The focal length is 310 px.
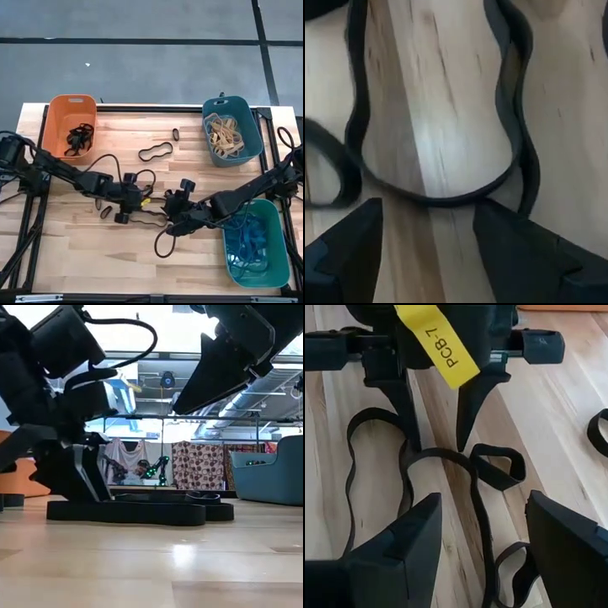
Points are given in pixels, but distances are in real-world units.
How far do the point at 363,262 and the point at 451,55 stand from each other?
0.09 meters

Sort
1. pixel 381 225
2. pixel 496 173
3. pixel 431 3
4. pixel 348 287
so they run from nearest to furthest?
1. pixel 348 287
2. pixel 381 225
3. pixel 496 173
4. pixel 431 3

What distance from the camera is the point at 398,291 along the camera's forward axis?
4.13 inches

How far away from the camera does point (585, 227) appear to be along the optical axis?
112 mm

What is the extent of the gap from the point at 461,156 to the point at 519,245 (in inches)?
1.90

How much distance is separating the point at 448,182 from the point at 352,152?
0.123ft

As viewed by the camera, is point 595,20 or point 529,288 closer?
point 529,288

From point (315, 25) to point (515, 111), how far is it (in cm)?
9.6

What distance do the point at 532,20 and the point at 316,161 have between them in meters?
0.10

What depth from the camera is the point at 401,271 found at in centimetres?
10.7

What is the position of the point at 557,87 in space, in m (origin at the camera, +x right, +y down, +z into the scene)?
(0.037, -0.024, 0.127)

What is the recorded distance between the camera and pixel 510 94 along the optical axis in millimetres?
124

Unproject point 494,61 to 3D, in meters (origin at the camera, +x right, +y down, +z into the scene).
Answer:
(0.014, -0.036, 0.130)

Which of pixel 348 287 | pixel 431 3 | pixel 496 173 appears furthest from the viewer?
pixel 431 3

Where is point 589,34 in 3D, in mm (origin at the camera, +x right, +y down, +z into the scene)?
(52, -46, 134)

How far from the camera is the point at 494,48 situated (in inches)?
5.19

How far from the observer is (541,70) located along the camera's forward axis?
129 millimetres

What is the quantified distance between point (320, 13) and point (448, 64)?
0.208ft

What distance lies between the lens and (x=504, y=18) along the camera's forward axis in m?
0.13

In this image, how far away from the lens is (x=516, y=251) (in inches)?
3.12

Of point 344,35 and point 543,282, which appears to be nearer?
point 543,282

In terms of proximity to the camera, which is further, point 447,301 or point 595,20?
point 595,20

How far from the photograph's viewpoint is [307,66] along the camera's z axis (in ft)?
0.42
